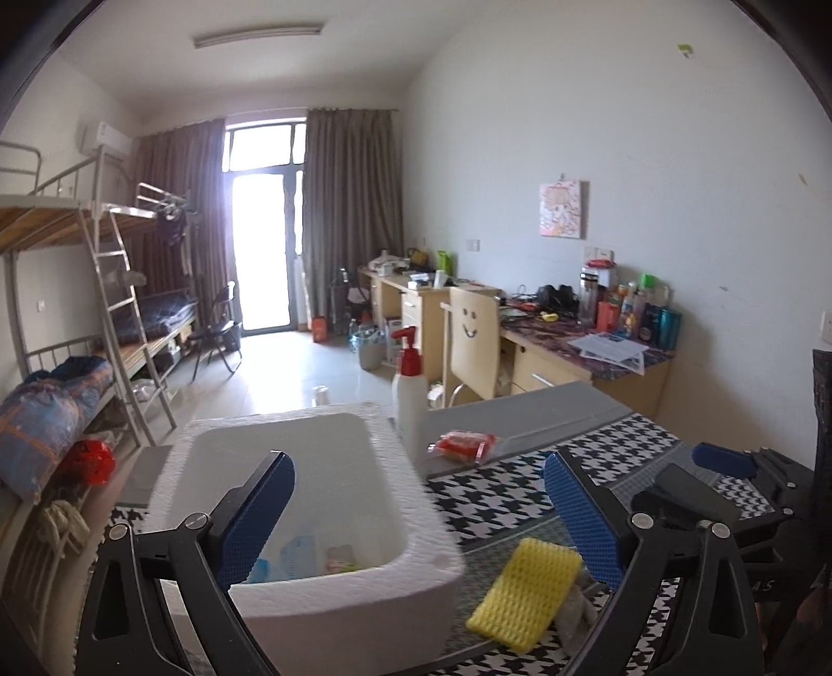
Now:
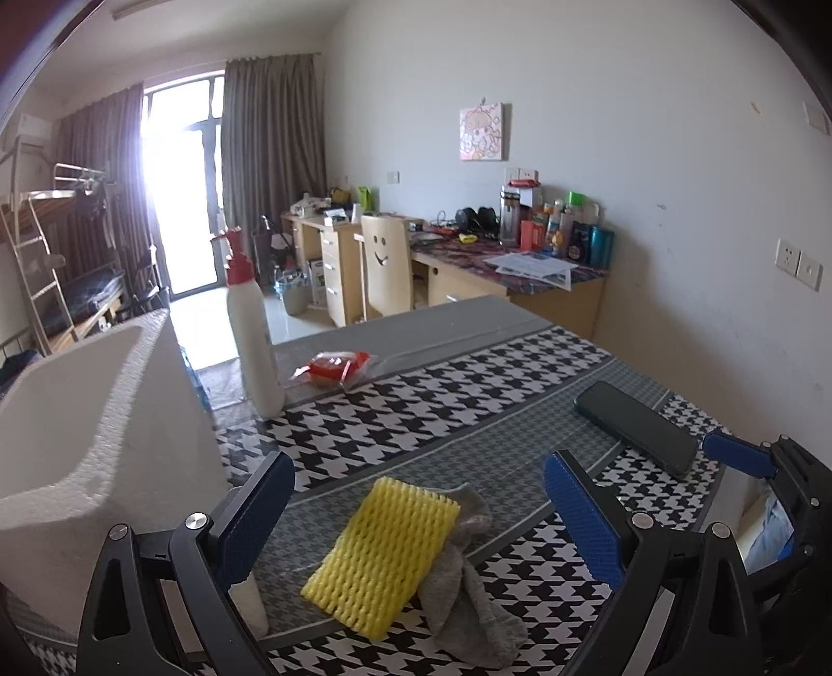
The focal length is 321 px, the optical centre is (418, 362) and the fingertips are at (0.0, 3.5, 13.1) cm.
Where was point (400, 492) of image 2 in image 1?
[542, 548]
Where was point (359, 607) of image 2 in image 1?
[519, 628]
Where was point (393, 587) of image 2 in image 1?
[543, 612]
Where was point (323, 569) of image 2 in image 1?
[486, 604]
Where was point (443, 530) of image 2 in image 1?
[573, 573]
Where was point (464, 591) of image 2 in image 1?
[583, 615]
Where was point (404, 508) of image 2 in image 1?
[547, 559]
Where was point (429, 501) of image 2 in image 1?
[563, 554]
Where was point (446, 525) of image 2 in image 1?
[575, 570]
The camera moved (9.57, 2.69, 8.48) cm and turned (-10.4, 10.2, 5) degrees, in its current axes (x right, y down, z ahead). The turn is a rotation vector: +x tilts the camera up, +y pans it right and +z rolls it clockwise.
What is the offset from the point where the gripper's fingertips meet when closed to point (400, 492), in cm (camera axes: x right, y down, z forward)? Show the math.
In image 1: (542, 548)
Lens distortion: too large to triangulate
Depth by eye ≈ 21.6 cm
Right of the camera ≈ -1.3 cm
Down from the camera ≈ 9.3 cm
From the fingertips = (right, down, depth) − fingertips = (-1.3, 9.3, 21.6) − (0.0, 3.5, 13.1) = (-1.3, 5.8, 8.5) cm
Is that point where the fingertips would close? no
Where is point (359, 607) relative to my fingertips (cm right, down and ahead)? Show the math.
In image 1: (519, 628)
Lens distortion: too large to triangulate
Depth by eye ≈ 14.6 cm
Right of the camera ≈ -3.5 cm
Down from the camera ≈ 14.4 cm
From the fingertips = (right, down, depth) − fingertips = (-3.5, 14.4, 14.6) − (0.0, 3.5, 13.1) = (-3.5, 10.9, 1.5) cm
Is that point where the fingertips would close? no
